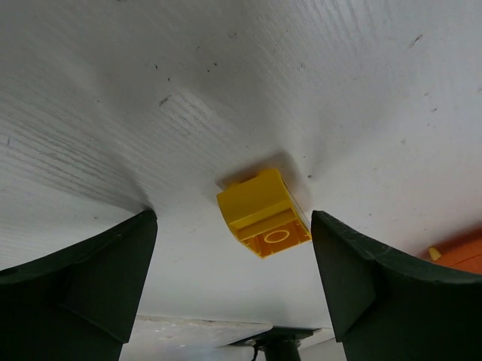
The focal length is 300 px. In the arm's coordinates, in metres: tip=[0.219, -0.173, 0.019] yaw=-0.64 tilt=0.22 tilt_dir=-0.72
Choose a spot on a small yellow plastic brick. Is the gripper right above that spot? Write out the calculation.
Small yellow plastic brick: at (263, 214)
Spot straight below the gripper: (231, 216)
Error right in the picture ≈ 0.013 m
Error up in the picture ≈ 0.014 m
Picture right, in the arm's axes = (cos(yaw), sin(yaw)) = (cos(-0.64), sin(-0.64)) = (0.802, -0.597)
Picture up, in the arm's axes = (-sin(yaw), cos(yaw)) = (0.597, 0.802)
Move = error right × picture right + error up × picture up = 0.013 × (0.802, -0.597) + 0.014 × (0.597, 0.802) = (0.019, 0.003) m
Target = tip + move = (0.219, -0.173) + (0.019, 0.003) = (0.238, -0.170) m
Distance to move = √(0.019² + 0.003²) = 0.019 m
Lined up (within 0.02 m)? 0.019 < 0.02, so yes
